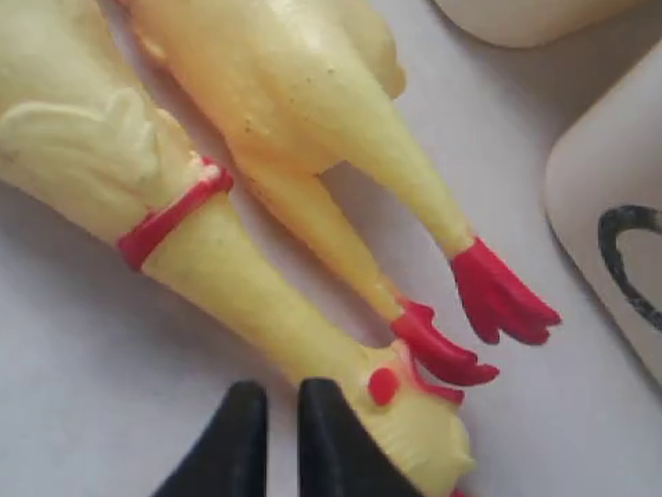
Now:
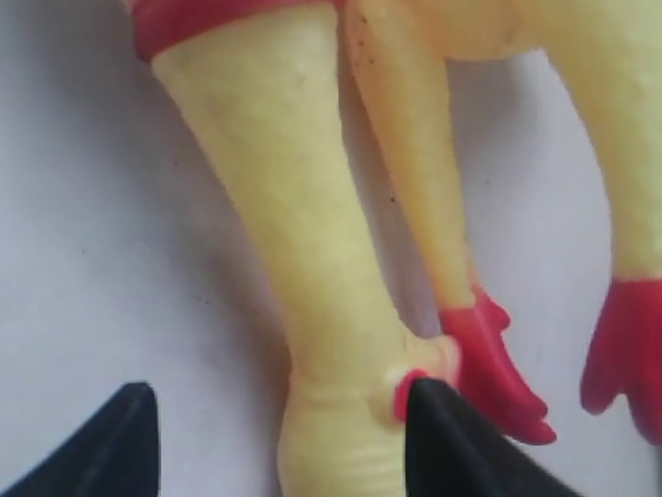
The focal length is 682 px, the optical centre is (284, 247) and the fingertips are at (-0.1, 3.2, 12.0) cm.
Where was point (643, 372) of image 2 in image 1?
[495, 307]
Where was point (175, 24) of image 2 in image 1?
[142, 247]
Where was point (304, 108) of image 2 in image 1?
[230, 254]
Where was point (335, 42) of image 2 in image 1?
[237, 207]
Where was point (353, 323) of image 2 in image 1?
[323, 358]
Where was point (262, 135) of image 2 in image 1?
[218, 279]
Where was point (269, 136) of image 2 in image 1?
[221, 277]
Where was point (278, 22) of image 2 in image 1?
[193, 221]
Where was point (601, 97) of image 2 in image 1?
[379, 171]
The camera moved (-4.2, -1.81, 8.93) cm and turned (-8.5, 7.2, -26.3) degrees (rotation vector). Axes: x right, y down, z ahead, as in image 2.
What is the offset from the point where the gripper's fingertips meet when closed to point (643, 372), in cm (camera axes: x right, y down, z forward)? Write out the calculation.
In image 1: (495, 307)
Lens distortion: small
Without the rotation = (495, 307) rotated by (8.5, -7.2, 26.3) degrees = (381, 274)
Disparity in x = 381 - 643 = -262 px
Pixels from centre = 381 - 284 = 97 px
Depth = (focal length × move right - pixels from centre × move ahead) / disparity = (682 × (-4.2) - 97 × 8.93) / (-262) = (-2864.4 - 866.21) / (-262) = -3730.61 / (-262) = 14.2 cm
Right of the camera = (x - centre x) × depth / focal length = (643 - 284) × 14.2 / 682 = 7.5 cm
Down from the camera = (y - centre y) × depth / focal length = (372 - 247) × 14.2 / 682 = 2.6 cm
Offset = (right, down, depth) - fingertips = (7.5, 2.6, 14.2) - (-0.1, 3.2, 12.0) = (7.6, -0.6, 2.2) cm
Between the fingers? no
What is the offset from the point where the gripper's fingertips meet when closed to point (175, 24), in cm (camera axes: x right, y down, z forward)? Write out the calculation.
In image 1: (142, 247)
Lens distortion: small
Without the rotation = (142, 247) rotated by (8.5, -7.2, 26.3) degrees = (88, 60)
Disparity in x = 88 - 175 = -87 px
Pixels from centre = 88 - 284 = -196 px
Depth = (focal length × move right - pixels from centre × move ahead) / disparity = (682 × (-4.2) - (-196) × 8.93) / (-87) = (-2864.4 - (-1750.28)) / (-87) = -1114.12 / (-87) = 12.8 cm
Right of the camera = (x - centre x) × depth / focal length = (175 - 284) × 12.8 / 682 = -2.0 cm
Down from the camera = (y - centre y) × depth / focal length = (24 - 247) × 12.8 / 682 = -4.2 cm
Offset = (right, down, depth) - fingertips = (-2.0, -4.2, 12.8) - (-0.1, 3.2, 12.0) = (-1.9, -7.4, 0.8) cm
Between the fingers? no
